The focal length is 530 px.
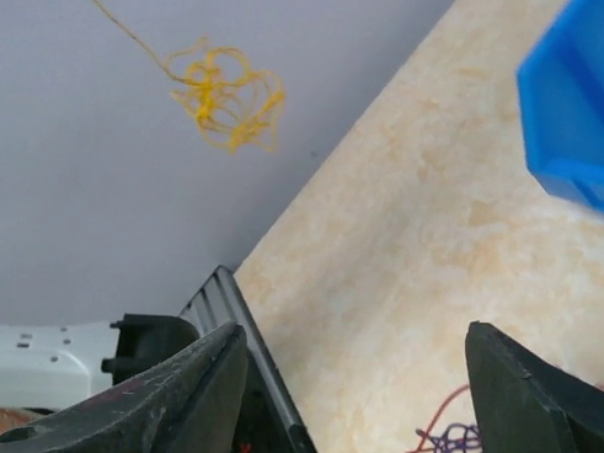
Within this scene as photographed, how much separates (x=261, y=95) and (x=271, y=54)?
5.3 centimetres

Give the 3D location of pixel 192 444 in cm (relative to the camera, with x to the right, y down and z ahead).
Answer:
(-2.0, 4.1, 10.1)

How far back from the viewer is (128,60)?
0.678 metres

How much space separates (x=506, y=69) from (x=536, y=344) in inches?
12.58

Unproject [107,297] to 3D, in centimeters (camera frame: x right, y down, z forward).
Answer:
(-26.5, 9.9, 77.1)

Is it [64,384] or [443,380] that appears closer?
[443,380]

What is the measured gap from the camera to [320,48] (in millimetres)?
731

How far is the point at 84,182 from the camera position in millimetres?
711

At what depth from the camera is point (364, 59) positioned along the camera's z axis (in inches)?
29.61

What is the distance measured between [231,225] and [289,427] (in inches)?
14.47

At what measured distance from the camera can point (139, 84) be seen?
2.261ft

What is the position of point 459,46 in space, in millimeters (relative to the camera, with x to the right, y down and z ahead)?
(192, -219, 639)

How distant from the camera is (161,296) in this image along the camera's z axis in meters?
0.792

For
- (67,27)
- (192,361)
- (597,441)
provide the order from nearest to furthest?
(597,441), (192,361), (67,27)

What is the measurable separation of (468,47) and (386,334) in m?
0.369

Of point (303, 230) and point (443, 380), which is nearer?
point (443, 380)

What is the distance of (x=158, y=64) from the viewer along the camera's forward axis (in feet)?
2.255

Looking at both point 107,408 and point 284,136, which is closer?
point 107,408

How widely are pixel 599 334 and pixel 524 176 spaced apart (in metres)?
0.166

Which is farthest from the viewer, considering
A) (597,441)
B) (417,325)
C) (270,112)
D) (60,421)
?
(270,112)

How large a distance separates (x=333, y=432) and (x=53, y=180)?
481 millimetres

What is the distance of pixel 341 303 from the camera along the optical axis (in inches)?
20.69

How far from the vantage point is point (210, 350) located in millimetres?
118
